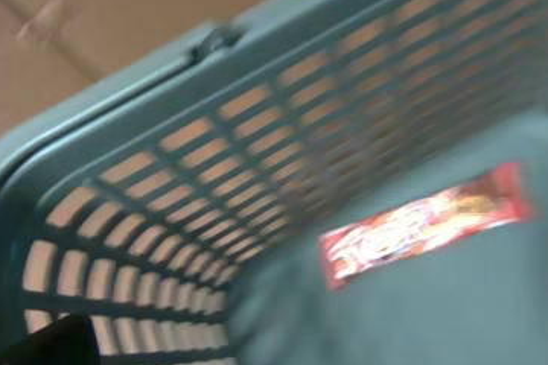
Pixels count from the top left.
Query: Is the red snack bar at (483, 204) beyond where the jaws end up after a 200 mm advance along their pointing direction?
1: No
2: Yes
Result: 2: Yes
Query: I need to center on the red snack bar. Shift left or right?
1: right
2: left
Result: 1: right
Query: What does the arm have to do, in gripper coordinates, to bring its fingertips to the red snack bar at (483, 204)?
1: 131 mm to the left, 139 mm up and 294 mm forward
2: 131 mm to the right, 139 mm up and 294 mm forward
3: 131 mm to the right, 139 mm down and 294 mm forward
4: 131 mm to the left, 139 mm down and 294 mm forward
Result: 3: 131 mm to the right, 139 mm down and 294 mm forward
